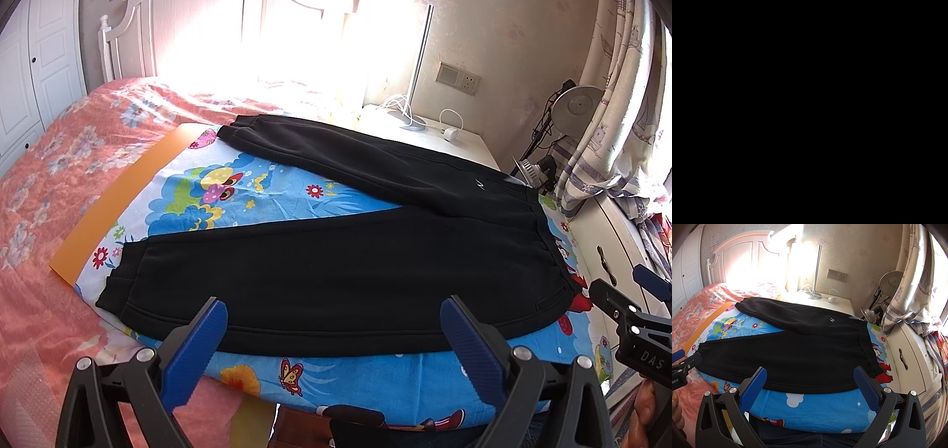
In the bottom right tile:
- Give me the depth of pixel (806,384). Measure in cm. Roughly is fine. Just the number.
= 30
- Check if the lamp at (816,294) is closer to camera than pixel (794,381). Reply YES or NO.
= NO
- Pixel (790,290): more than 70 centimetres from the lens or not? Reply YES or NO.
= YES
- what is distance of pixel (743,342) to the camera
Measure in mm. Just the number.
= 384
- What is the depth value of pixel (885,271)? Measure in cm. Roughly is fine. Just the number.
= 64
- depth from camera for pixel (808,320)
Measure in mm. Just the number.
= 515
